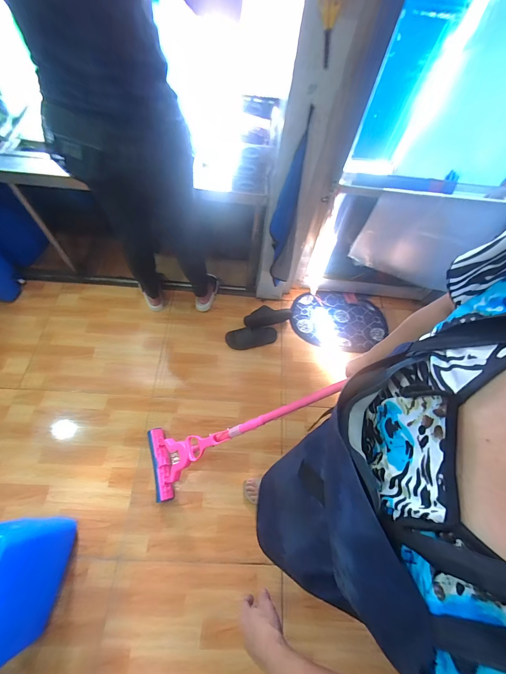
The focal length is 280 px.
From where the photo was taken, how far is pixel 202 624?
98.8 centimetres

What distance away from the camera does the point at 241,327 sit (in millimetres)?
1578

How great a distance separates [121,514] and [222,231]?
133.3 cm

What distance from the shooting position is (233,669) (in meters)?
0.93

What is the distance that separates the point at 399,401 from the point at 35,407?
5.213ft

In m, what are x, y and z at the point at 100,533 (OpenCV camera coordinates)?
(-0.589, 0.763, 1.084)

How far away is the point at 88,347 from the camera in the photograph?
1483mm

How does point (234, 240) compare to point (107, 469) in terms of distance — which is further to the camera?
point (234, 240)

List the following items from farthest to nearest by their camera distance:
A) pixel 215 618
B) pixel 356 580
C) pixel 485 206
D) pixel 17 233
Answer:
1. pixel 17 233
2. pixel 485 206
3. pixel 215 618
4. pixel 356 580

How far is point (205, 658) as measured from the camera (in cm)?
94.7

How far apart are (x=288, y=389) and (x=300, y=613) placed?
842 mm

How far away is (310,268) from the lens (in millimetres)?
1601

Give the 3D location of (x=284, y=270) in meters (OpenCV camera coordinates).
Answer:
(0.149, -0.316, 1.328)

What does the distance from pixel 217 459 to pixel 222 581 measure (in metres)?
0.42

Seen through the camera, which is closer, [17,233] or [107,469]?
[107,469]

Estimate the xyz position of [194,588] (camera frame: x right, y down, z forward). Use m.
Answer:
(-0.215, 0.927, 1.030)

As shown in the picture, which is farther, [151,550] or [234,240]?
[234,240]

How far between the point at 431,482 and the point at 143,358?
140.2cm

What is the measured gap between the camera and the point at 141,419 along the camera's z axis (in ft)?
4.24

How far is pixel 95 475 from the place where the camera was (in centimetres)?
117.9

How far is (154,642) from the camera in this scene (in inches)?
37.73

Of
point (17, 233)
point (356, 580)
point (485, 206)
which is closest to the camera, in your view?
point (356, 580)

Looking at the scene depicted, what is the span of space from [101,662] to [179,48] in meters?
2.08
